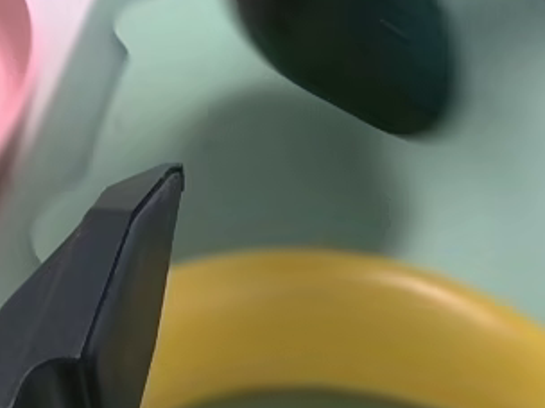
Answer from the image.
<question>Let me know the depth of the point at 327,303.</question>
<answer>About 16 cm from the camera.</answer>
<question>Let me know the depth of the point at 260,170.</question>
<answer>About 22 cm from the camera.</answer>
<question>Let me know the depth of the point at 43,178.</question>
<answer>About 22 cm from the camera.</answer>
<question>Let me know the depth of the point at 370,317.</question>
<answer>About 16 cm from the camera.</answer>
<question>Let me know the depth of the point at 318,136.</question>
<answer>About 23 cm from the camera.</answer>
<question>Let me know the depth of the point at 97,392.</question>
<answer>About 8 cm from the camera.</answer>
